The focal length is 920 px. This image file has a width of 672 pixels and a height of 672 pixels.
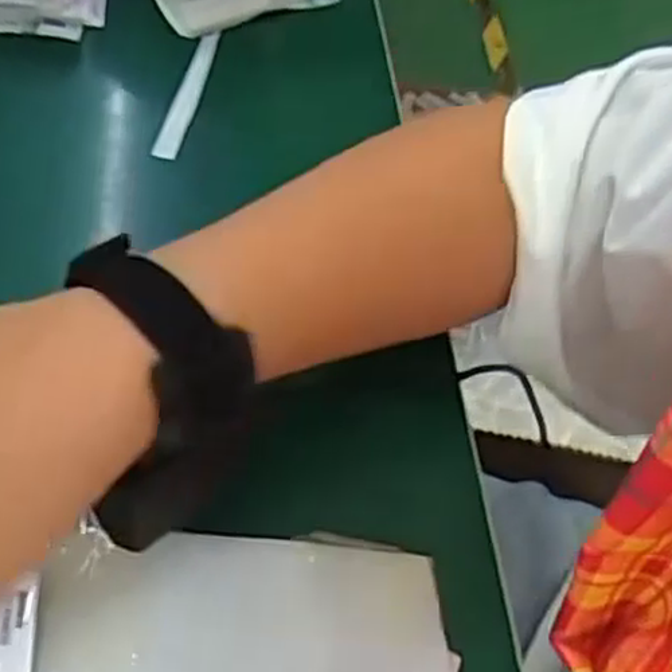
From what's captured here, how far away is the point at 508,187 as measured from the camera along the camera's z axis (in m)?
0.329

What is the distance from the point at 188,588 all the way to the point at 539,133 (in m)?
0.196

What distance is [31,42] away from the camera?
492 millimetres

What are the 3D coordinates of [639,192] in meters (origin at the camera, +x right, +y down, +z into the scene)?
(0.091, -0.044, 0.300)

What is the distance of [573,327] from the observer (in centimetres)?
34.3

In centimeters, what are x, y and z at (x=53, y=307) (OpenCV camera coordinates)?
(-8.8, -0.9, 27.7)

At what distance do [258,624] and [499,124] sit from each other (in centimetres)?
19.3

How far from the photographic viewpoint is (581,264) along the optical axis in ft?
1.070

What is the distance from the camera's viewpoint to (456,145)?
330 millimetres

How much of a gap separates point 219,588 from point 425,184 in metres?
0.153

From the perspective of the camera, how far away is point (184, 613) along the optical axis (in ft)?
0.981

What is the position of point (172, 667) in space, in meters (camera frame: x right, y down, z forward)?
(-0.053, 0.106, 0.291)

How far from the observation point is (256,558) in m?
0.320

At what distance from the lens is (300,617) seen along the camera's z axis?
311mm

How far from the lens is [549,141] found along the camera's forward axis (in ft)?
1.082
